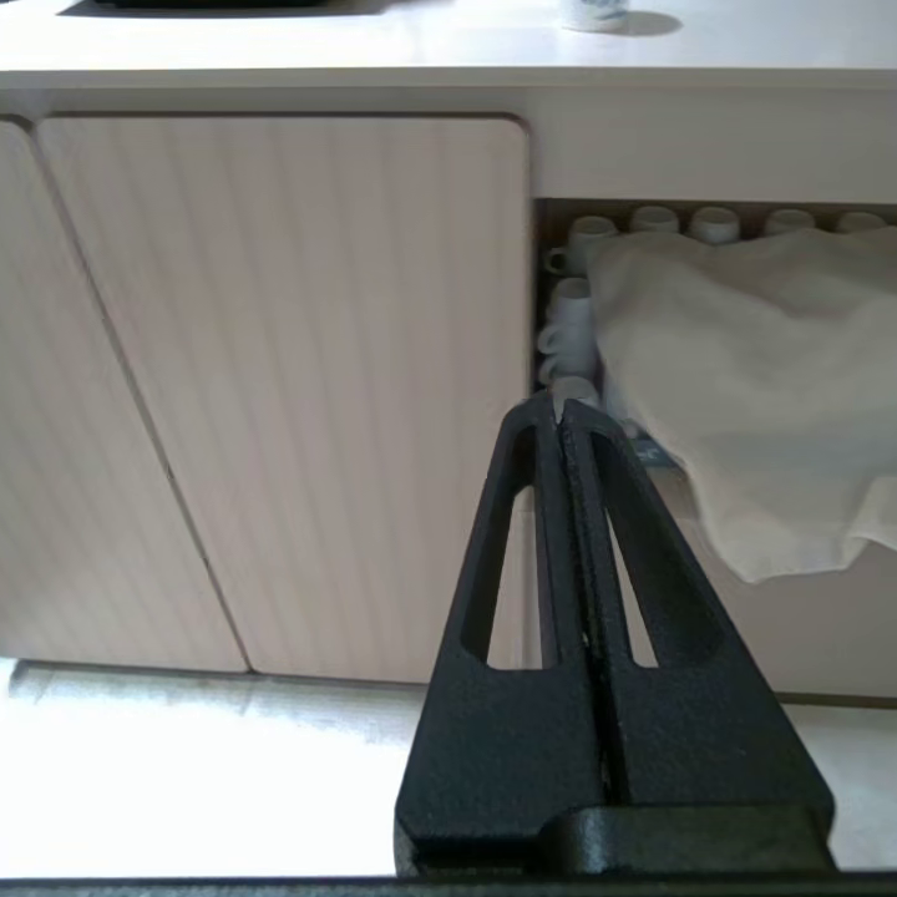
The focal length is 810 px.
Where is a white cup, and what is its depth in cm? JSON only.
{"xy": [594, 228], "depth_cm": 98.1}
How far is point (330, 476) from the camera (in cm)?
89.5
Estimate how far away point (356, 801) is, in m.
1.100
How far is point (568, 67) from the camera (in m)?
0.594
